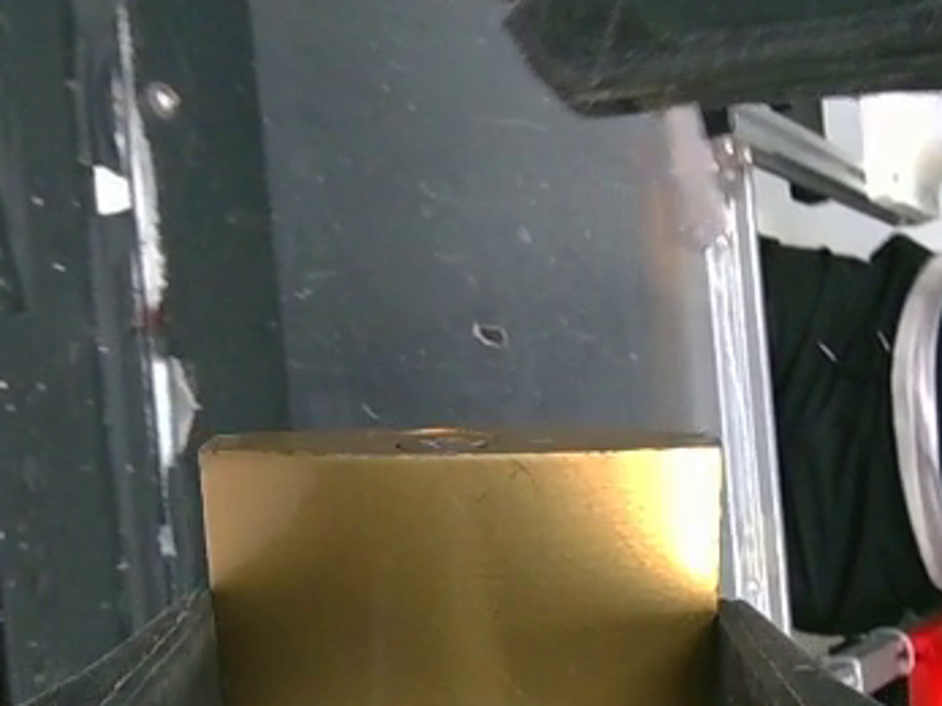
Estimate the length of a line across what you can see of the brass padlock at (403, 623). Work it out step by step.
Real span ~ 6.3 cm
Edges: (218, 623), (712, 623)
Span in pixels = 712 - 218 = 494 px
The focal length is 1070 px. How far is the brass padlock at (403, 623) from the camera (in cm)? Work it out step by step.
Distance from the camera = focal length * real span / span in pixels = 1070 * 6.3 / 494 = 13.6 cm
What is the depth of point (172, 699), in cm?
11.3
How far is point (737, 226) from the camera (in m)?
0.766
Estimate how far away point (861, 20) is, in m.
0.109
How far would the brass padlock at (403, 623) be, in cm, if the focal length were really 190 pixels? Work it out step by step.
Distance from the camera = focal length * real span / span in pixels = 190 * 6.3 / 494 = 2.4 cm
